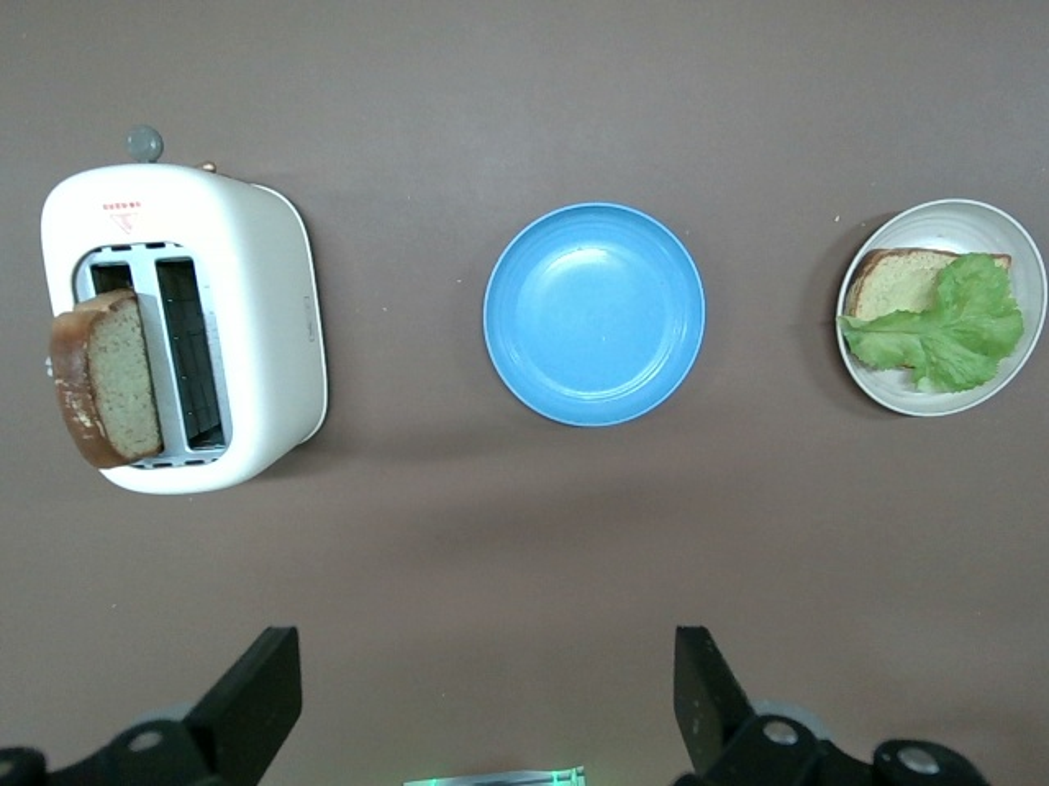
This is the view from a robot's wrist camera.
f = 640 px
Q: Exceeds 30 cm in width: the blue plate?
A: No
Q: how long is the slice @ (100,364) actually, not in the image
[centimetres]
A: 10.1
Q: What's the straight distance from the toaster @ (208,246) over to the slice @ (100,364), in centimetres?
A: 9.9
